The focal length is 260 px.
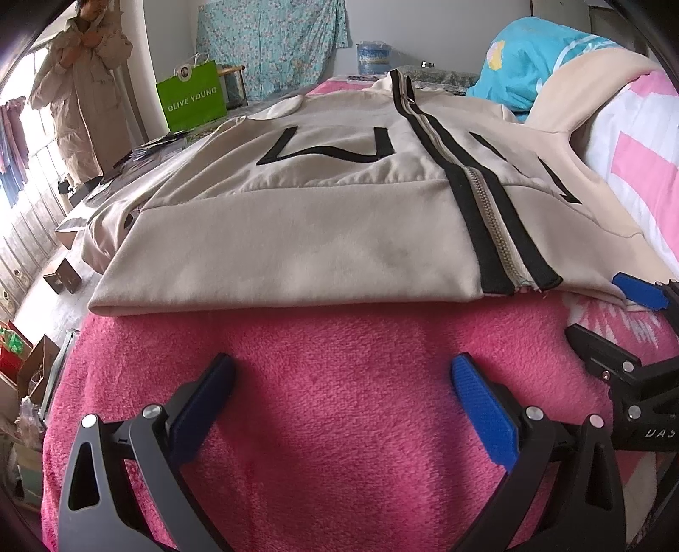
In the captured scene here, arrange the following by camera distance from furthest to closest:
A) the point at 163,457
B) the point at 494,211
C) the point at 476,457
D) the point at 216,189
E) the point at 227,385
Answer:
the point at 216,189
the point at 494,211
the point at 227,385
the point at 476,457
the point at 163,457

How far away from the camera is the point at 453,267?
0.416 feet

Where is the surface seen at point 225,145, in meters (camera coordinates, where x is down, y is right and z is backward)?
(-0.213, -0.173, -0.336)

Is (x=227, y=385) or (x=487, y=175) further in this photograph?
(x=487, y=175)

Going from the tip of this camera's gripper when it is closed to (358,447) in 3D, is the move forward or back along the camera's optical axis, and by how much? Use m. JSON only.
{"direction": "back", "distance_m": 0.041}

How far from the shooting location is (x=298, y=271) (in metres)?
0.137

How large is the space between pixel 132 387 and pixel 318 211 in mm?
158

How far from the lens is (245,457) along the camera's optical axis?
0.088m

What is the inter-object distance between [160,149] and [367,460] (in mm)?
880

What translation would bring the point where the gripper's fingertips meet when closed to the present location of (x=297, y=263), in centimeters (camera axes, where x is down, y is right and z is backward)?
(-4.6, -2.2, -1.1)

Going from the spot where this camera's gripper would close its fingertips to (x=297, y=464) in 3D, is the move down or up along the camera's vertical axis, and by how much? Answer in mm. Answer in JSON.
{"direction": "down", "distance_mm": 37}

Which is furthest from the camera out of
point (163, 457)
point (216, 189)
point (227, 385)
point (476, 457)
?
point (216, 189)

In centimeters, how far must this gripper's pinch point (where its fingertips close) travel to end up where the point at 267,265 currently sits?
6.2

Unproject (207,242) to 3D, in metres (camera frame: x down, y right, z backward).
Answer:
(-0.029, -0.090, -0.162)

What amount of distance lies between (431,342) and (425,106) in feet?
1.977

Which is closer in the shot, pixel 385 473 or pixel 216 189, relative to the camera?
pixel 385 473

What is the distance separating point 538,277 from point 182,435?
0.175 m

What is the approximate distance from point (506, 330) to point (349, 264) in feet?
0.293

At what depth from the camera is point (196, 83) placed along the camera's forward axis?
0.599 m

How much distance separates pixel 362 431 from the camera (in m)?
0.093

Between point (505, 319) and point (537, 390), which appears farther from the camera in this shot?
point (505, 319)

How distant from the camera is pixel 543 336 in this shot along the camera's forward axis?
10.5 cm

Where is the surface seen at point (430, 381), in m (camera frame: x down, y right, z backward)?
(0.042, 0.040, -0.104)

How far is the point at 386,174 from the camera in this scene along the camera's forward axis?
0.602ft

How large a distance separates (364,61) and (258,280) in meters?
2.072

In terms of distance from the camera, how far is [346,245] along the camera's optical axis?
145 millimetres

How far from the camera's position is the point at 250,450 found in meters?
0.090
